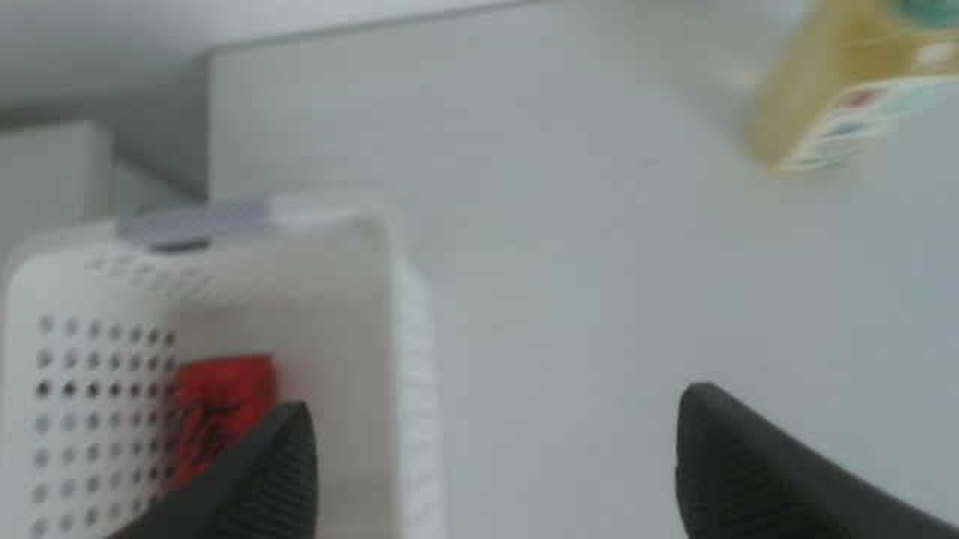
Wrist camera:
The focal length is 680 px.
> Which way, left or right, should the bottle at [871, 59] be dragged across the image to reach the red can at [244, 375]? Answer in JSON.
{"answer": "left"}
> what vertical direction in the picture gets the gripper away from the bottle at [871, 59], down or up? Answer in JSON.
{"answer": "down"}
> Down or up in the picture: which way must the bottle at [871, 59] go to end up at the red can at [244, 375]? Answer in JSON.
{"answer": "down"}
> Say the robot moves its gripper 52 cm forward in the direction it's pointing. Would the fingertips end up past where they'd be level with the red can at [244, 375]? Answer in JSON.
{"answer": true}
